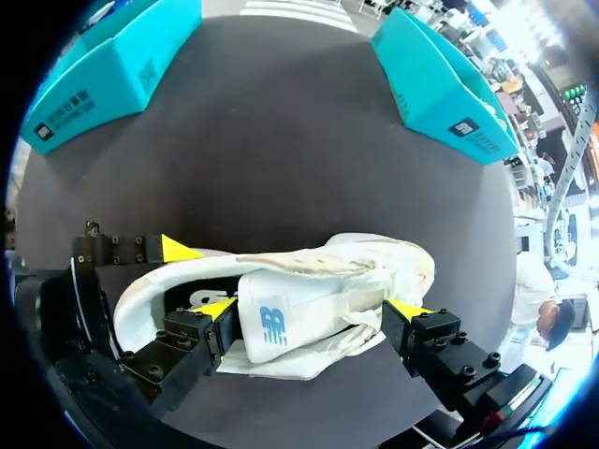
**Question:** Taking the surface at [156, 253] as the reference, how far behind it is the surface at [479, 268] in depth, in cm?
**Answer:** The gap is 21.8 cm.

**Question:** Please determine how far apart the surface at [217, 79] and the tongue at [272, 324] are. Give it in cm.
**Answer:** Approximately 30.4 cm.

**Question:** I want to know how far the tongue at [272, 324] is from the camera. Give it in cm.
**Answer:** 9.4 cm or so.

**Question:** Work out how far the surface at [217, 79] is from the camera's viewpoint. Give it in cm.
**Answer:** Somewhere near 19.4 cm.

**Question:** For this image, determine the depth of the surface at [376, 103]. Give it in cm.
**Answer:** Maybe 26.8 cm.

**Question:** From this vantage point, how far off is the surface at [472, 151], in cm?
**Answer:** The surface at [472, 151] sits about 32.1 cm away.

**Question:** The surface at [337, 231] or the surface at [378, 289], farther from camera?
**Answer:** The surface at [337, 231] is further away.

